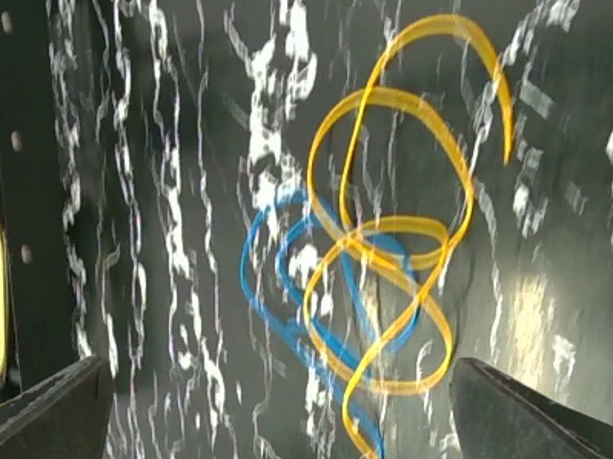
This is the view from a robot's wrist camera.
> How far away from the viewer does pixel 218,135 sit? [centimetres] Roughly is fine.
42 centimetres
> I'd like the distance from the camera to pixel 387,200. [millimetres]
329 millimetres
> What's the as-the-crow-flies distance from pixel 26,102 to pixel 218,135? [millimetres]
204 millimetres
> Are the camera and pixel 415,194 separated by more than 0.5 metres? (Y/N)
N
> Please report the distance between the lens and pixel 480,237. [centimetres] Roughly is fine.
29 centimetres
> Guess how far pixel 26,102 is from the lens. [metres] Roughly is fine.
0.51 metres
